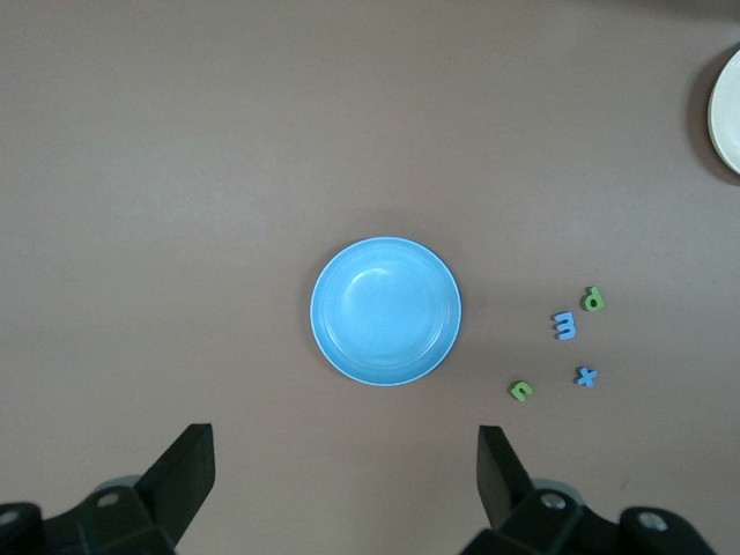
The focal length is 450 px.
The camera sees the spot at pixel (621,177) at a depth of 62 centimeters.
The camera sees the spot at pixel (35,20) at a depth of 57 centimeters.
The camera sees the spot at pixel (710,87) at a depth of 61 centimeters.
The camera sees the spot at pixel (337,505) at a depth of 64 centimeters.
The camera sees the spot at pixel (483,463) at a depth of 15 centimeters.
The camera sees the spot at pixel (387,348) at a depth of 62 centimeters.
